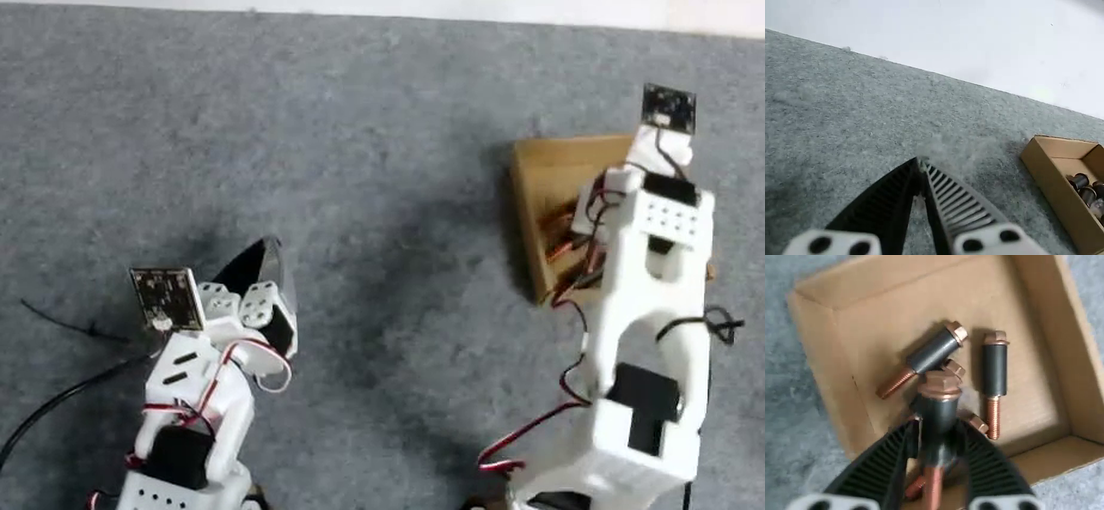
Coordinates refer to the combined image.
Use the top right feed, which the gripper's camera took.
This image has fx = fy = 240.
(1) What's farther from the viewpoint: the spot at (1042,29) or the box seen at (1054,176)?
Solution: the spot at (1042,29)
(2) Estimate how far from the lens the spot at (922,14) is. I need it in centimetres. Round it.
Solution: approximately 39 centimetres
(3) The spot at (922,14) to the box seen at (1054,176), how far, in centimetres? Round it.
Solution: approximately 31 centimetres
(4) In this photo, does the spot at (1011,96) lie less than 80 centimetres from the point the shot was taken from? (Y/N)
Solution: Y
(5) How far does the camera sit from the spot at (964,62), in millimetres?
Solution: approximately 460 millimetres
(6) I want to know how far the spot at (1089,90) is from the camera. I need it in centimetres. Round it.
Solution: approximately 56 centimetres
